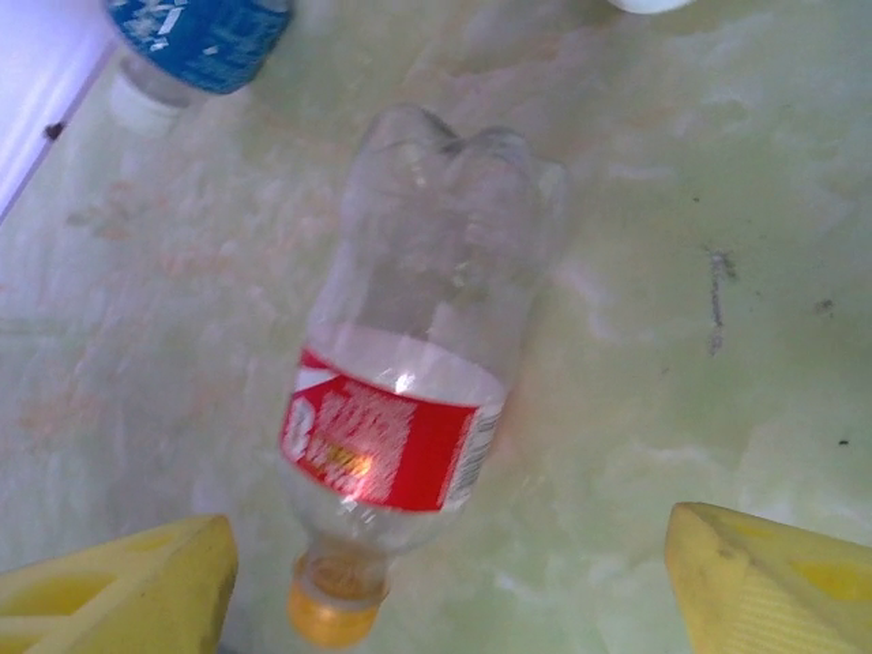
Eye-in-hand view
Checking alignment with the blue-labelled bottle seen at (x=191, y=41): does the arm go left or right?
left
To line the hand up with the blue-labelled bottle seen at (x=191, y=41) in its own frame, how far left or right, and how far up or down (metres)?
left 0.104 m, up 0.089 m
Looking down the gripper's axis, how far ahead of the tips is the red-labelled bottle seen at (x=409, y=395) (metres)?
~0.042 m
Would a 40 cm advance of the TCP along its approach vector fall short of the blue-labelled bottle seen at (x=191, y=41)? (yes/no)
no
